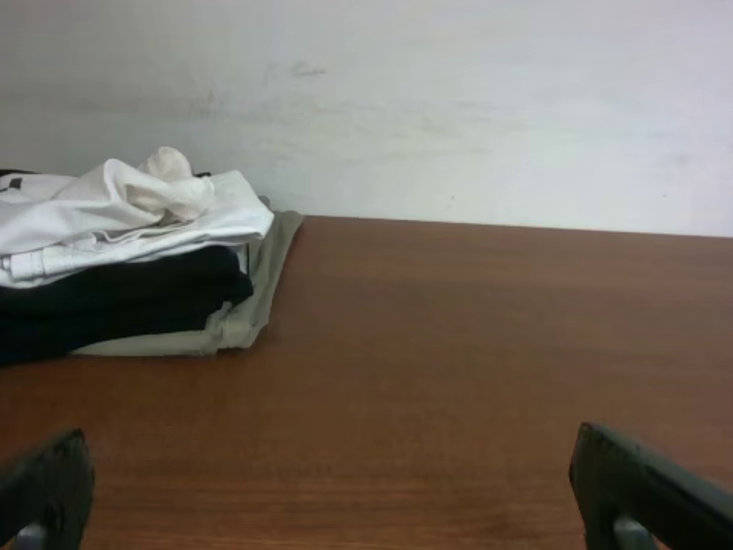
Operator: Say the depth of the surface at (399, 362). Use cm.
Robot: ~39.6 centimetres
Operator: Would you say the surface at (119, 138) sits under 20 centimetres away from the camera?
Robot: no
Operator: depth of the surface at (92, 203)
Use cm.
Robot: ~34.7 centimetres
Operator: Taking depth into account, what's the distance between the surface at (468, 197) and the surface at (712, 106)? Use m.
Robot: ~0.289 metres
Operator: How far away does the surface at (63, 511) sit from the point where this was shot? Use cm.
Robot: ~8.2 centimetres
